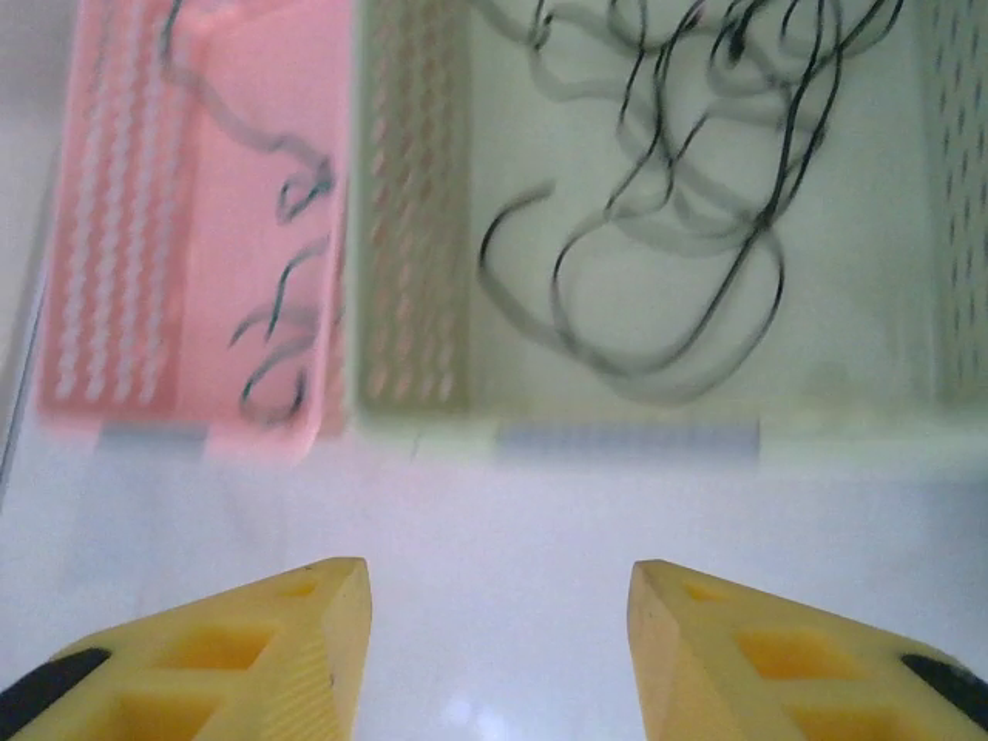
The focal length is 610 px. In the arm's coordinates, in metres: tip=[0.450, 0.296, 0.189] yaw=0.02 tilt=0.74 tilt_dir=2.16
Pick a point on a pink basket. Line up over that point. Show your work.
Pink basket: at (196, 235)
Going straight down, the gripper lands at: (687, 506)
Offset right in the image ≈ -0.310 m
Offset up in the image ≈ 0.166 m
Image right, in the arm's axes = (cos(yaw), sin(yaw)) = (cos(0.02), sin(0.02)) = (1.000, 0.020)
Image up, in the arm's axes = (-sin(yaw), cos(yaw)) = (-0.020, 1.000)
Move = offset right × image right + offset up × image up = -0.310 × (1.000, 0.020) + 0.166 × (-0.020, 1.000) = (-0.313, 0.160) m
Target = tip + move = (0.450, 0.296) + (-0.313, 0.160) = (0.137, 0.456) m
Distance to move = √((-0.313)² + 0.160²) = 0.352 m
Lined up to begin with (within 0.02 m)? 0.352 ≥ 0.02, so no
